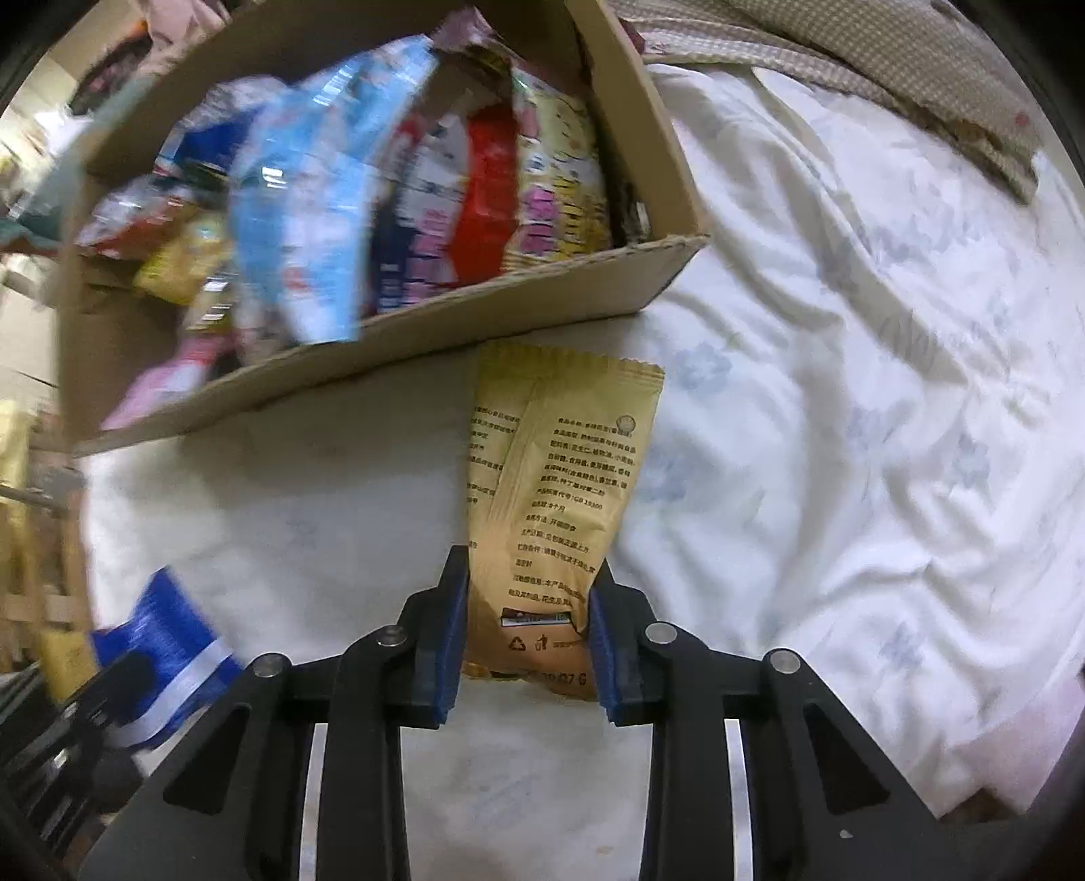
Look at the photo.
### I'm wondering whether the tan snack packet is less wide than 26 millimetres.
No

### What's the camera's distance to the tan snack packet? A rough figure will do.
110 millimetres

